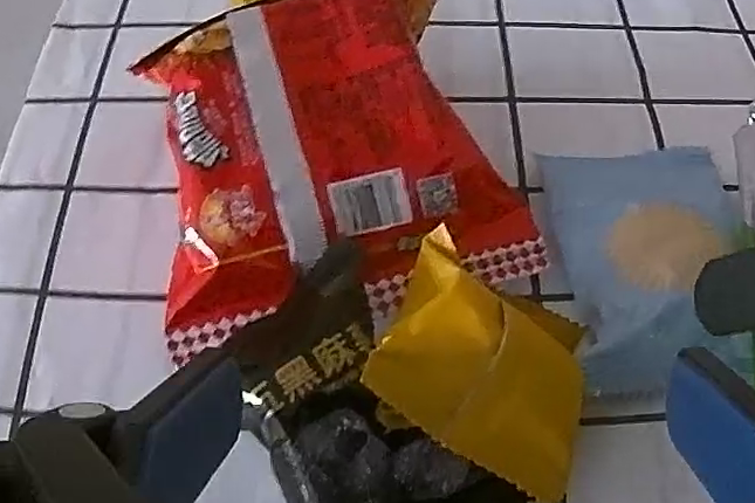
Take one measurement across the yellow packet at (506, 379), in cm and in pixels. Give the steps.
True size ≈ 5.0 cm
Edge pixels: (399, 309), (578, 426)
Size in the image = √((578 − 399)² + (426 − 309)²) = 214 px
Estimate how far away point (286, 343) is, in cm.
18.9
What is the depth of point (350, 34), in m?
0.242
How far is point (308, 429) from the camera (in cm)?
17.8
